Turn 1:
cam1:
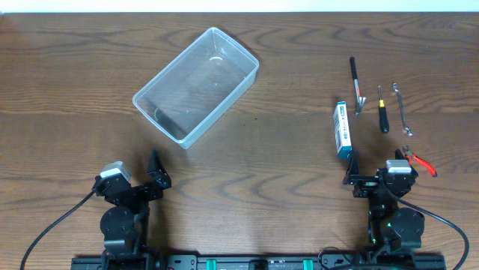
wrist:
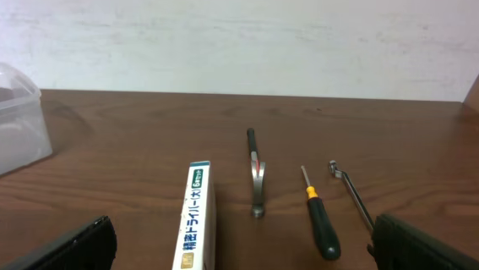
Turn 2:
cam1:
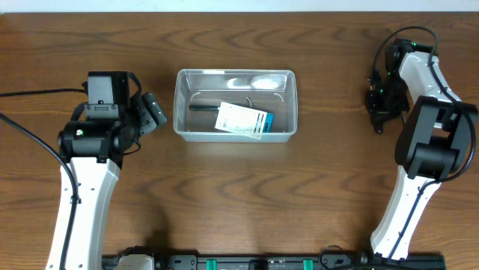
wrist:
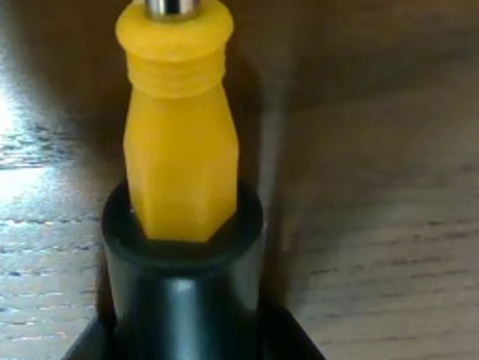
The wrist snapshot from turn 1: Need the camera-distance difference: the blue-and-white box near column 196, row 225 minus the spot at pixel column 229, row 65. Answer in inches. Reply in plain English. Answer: Around -15.2in, I think.
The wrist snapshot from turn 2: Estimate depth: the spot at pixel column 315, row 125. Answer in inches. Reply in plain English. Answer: The spot at pixel column 315, row 125 sits about 2.9in away.
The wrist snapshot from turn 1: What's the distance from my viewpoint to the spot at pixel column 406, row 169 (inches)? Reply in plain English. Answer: Estimated at 16.1in.
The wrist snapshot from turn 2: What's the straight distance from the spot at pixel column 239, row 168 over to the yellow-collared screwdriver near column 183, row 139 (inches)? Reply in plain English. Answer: The distance is about 0.6in.
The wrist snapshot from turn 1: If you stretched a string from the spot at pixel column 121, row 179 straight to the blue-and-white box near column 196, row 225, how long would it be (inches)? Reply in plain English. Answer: My estimate is 8.1in.
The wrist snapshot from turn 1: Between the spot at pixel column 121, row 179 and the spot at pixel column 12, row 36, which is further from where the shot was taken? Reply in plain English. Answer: The spot at pixel column 12, row 36 is more distant.
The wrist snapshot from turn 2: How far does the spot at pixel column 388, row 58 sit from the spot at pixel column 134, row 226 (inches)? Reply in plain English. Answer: My estimate is 1.4in.
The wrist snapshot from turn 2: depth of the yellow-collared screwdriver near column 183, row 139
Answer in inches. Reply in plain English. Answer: I'd say 2.4in.
